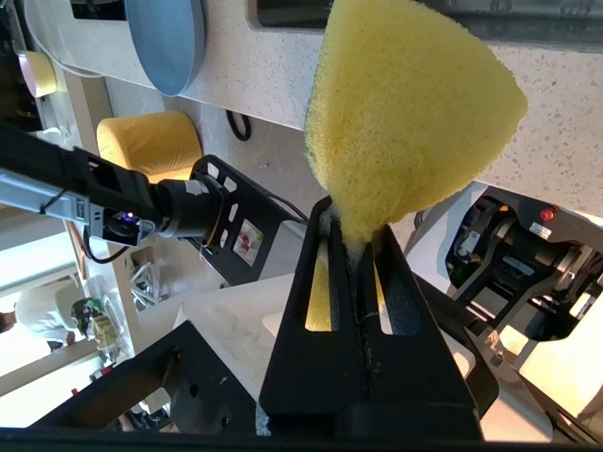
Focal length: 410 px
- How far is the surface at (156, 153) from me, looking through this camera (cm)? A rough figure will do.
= 226
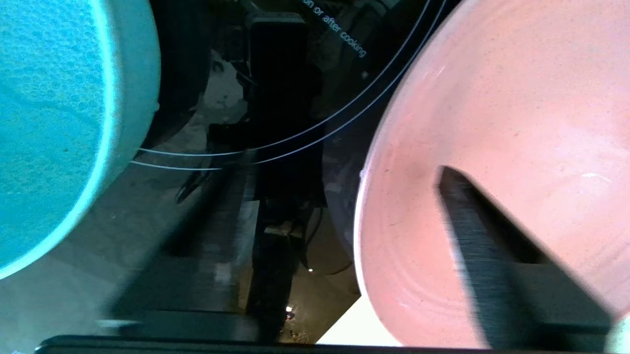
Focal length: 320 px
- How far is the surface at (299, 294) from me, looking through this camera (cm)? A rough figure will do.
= 17
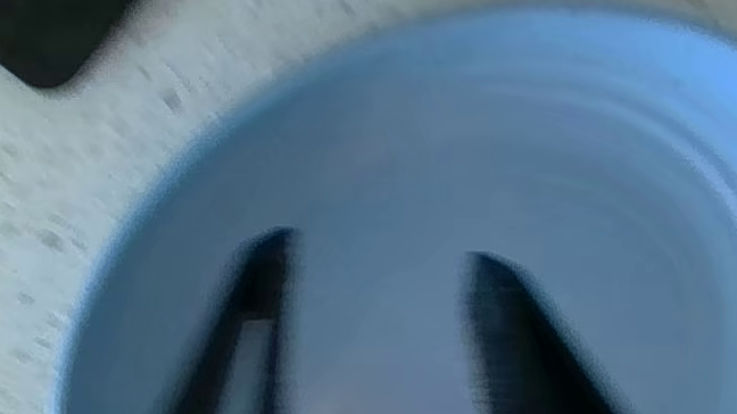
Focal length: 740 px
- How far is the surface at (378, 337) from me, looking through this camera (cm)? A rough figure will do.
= 19
